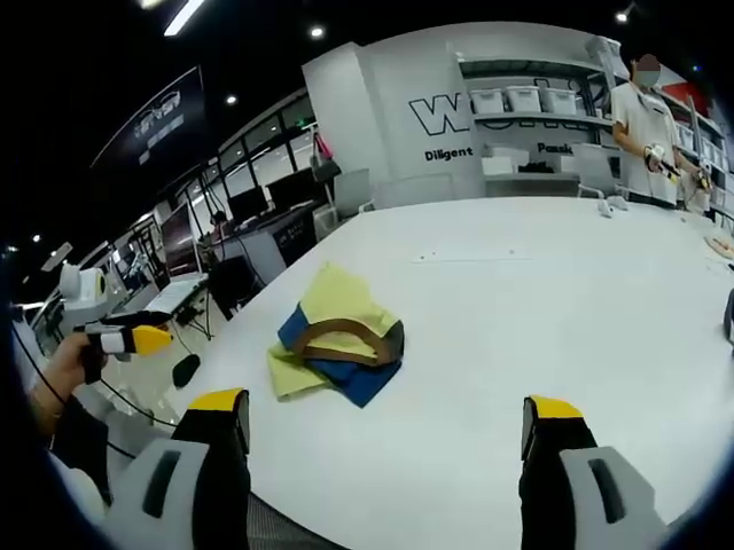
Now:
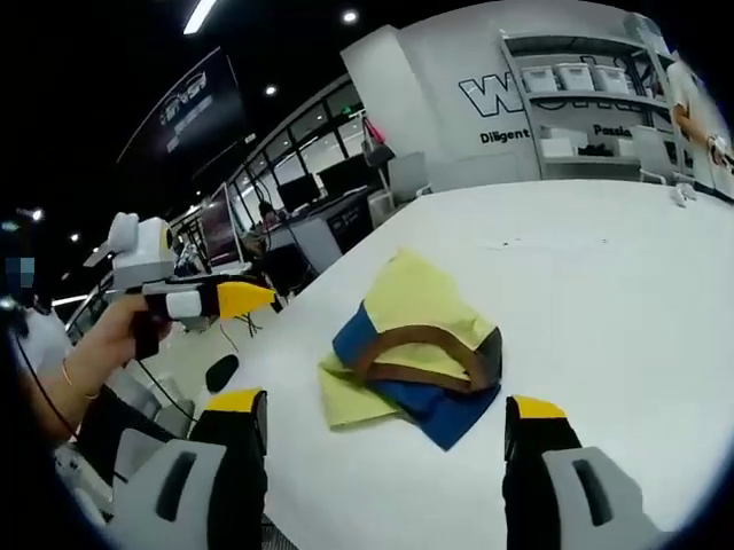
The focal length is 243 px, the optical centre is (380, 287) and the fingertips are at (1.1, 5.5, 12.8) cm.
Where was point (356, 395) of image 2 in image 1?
[295, 373]
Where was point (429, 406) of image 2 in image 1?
[348, 376]
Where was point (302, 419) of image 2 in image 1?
[256, 394]
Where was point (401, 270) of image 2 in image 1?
[328, 280]
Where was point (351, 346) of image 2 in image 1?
[291, 335]
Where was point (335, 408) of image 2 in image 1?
[280, 383]
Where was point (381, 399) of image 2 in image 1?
[313, 374]
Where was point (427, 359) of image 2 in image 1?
[346, 343]
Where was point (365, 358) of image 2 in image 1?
[301, 343]
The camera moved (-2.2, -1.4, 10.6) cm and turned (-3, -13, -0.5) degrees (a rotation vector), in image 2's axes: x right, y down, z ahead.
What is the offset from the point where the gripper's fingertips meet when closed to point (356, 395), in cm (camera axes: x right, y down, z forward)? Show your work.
In image 1: (295, 373)
Lens distortion: small
With the camera's turn undone = (295, 373) rotated by (3, 13, 0.5) degrees = (354, 355)
Parallax in y = 355 − 395 = -40 px
Pixels from centre = 355 − 287 = 68 px
Depth = (focal length × move down − pixels from centre × move ahead) / parallax = (243 × (-1.4) − 68 × 10.6) / (-40) = (-340.2 − 720.8) / (-40) = -1061 / (-40) = 26.5 cm
Right of the camera ≈ -2.9 cm
Down from the camera ≈ 12.8 cm
Offset = (right, down, depth) − fingertips = (-2.9, 12.8, 26.5) − (1.1, 5.5, 12.8) = (-4.0, 7.3, 13.7) cm
Would closing now pinch that exact spot? no
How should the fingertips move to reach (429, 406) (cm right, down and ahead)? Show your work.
In image 1: (348, 376)
Lens distortion: too large to triangulate
Depth by eye ≈ 22.5 cm
Right of the camera ≈ 5.1 cm
Down from the camera ≈ 12.3 cm
Offset = (right, down, depth) − fingertips = (5.1, 12.3, 22.5) − (1.1, 5.5, 12.8) = (4.0, 6.8, 9.7) cm
Would closing now pinch that exact spot? no
